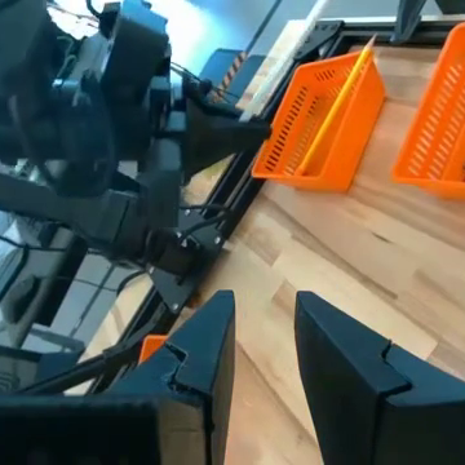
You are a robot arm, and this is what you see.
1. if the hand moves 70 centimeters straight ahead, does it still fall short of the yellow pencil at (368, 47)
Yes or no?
No
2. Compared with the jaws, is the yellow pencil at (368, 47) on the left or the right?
Right
